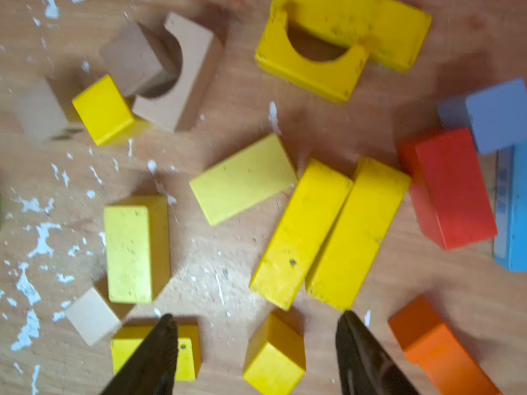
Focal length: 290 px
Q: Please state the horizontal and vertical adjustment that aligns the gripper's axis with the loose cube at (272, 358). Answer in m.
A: right: 0.007 metres and down: 0.091 metres
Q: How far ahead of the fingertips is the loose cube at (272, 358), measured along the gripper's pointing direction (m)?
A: 0.047 metres
